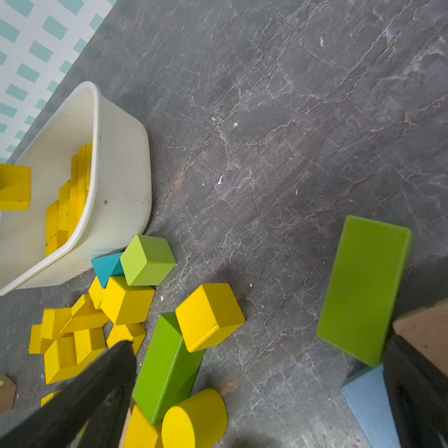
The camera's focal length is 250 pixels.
Query: How far ahead of the fingertips is the yellow cube at <208, 313>, measured along the gripper's pointing direction?
A. 4.2in B. 2.1in
Result: B
Query: How far ahead of the fingertips is the green block at <372, 251>, measured along the gripper's pointing direction?
A. 0.7in B. 1.3in
Result: B
Query: Tell me the sideways distance I'd have to cover to line up with the yellow cube at <208, 313>.
A. left: 1.2in B. right: 1.2in
Result: A
Query: Which side would I find the green block at <372, 251> on relative to my fingers, left or right?
A. right B. left
Result: A
